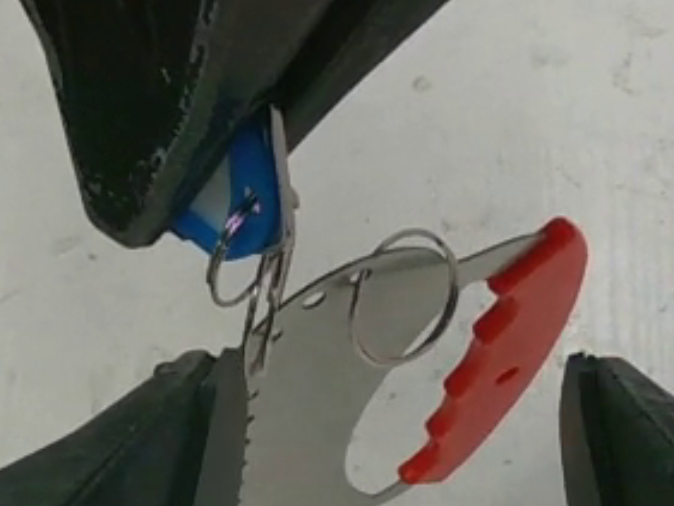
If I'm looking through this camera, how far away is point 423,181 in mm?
roughly 383 millimetres
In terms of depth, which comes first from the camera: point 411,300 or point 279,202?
point 279,202
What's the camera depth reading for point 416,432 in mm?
roughly 332 millimetres
